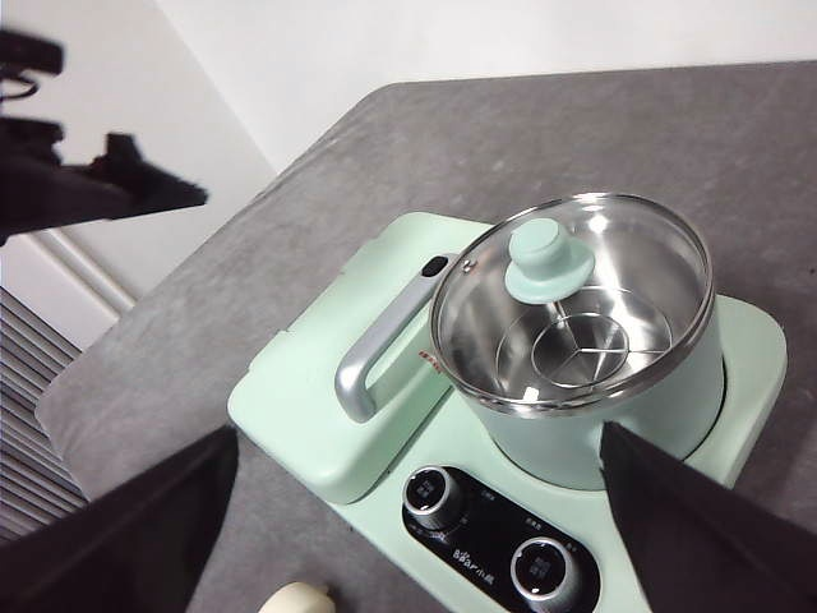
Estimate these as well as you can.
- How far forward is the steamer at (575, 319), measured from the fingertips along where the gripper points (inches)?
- 8.2 in or so.
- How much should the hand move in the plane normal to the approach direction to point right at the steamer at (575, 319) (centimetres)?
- The gripper should go 9.1 cm right and 5.8 cm down.
